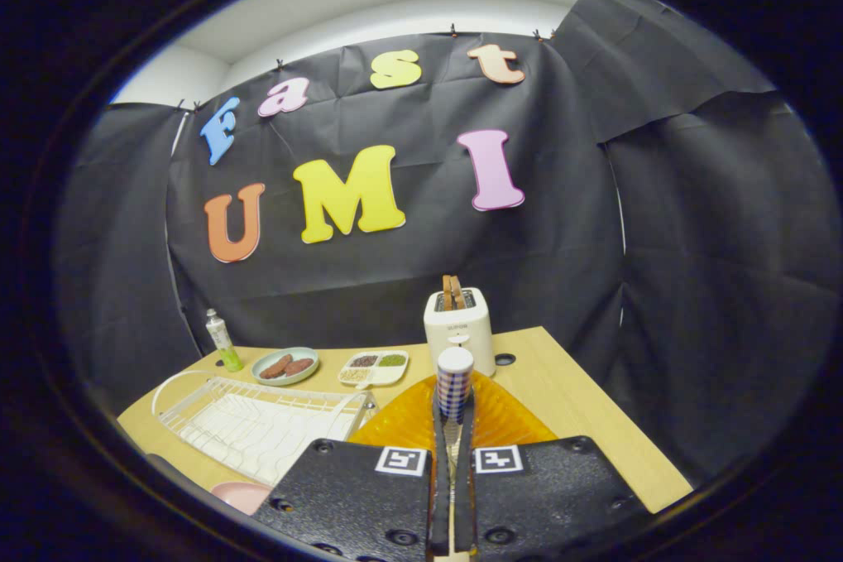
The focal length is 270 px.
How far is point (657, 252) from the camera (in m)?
0.621
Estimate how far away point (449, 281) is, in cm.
58.0
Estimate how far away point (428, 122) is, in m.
0.756
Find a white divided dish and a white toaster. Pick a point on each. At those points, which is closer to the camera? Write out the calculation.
White divided dish: pixel (381, 377), depth ≈ 52.8 cm
White toaster: pixel (462, 324), depth ≈ 46.2 cm
Depths: 46.2 < 52.8
Answer: white toaster
